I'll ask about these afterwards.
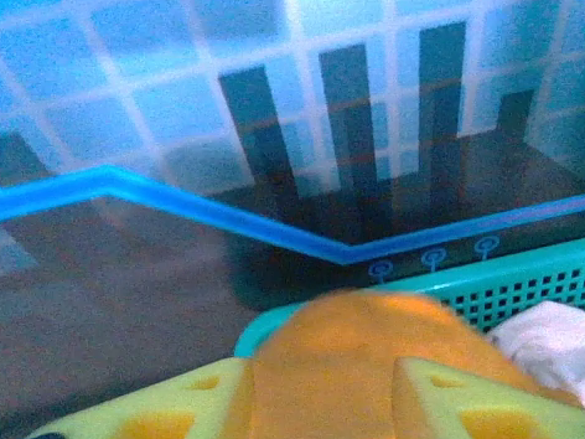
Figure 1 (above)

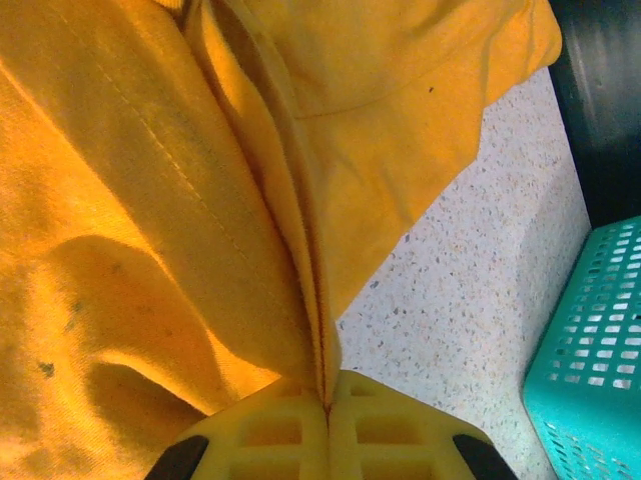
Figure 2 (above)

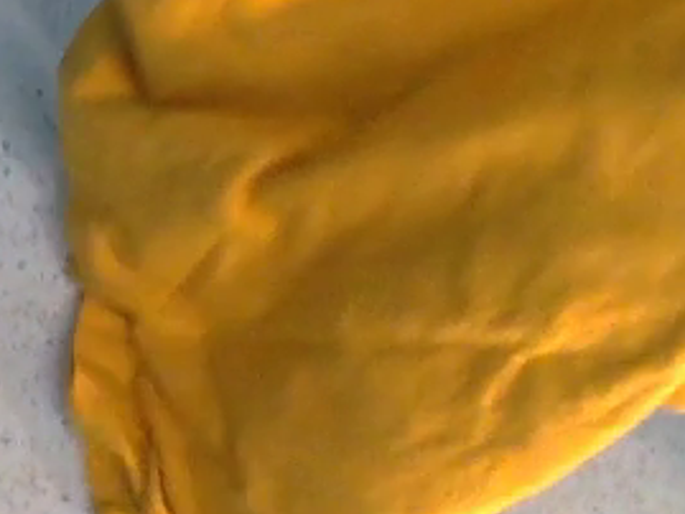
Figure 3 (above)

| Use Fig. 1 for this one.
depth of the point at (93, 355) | 35.7 centimeters. |
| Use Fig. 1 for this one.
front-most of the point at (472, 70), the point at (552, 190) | The point at (472, 70). |
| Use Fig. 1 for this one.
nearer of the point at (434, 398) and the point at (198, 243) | The point at (434, 398). |
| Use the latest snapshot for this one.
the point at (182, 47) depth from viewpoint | 29.6 centimeters. |
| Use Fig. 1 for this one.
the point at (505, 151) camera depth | 25.5 centimeters. |
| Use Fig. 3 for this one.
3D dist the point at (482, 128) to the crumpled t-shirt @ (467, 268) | 3.9 centimeters. |
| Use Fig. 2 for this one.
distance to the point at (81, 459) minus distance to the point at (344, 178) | -5.9 centimeters. |
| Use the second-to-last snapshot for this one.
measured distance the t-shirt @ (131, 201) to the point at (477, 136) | 18.3 centimeters. |
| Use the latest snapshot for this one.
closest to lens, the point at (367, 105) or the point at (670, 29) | The point at (670, 29). |
